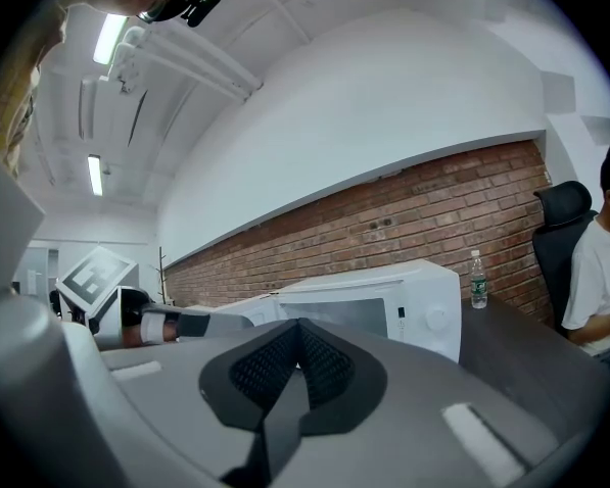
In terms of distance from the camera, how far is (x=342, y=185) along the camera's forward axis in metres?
0.729

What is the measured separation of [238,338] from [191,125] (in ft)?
8.717

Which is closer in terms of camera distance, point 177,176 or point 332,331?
point 332,331

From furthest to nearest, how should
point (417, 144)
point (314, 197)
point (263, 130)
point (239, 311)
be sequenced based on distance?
1. point (263, 130)
2. point (314, 197)
3. point (417, 144)
4. point (239, 311)

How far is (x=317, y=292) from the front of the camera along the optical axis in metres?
0.357

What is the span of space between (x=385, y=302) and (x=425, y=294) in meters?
0.080

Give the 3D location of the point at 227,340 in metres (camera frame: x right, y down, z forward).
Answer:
(-0.042, 0.053, 0.071)

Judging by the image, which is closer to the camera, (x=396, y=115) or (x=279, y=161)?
(x=396, y=115)

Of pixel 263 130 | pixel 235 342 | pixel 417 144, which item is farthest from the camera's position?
pixel 263 130

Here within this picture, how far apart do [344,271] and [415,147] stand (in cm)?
67.5

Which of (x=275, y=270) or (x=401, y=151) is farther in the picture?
(x=275, y=270)

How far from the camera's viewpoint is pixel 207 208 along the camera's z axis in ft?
4.455

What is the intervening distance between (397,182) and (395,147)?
17.0 centimetres

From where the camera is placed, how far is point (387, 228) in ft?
2.276

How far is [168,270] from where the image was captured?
2.690 m

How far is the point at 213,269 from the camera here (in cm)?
151.7

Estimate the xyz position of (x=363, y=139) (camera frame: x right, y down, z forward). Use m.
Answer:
(0.278, -0.498, 0.629)

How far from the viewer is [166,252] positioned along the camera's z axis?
2.327 meters

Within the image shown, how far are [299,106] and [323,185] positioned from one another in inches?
24.57

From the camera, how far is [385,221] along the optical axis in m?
0.698

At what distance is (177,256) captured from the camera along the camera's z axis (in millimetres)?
1896

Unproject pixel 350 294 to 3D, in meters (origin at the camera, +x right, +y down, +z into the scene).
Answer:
(0.099, 0.108, 0.316)

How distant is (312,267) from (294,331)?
809mm
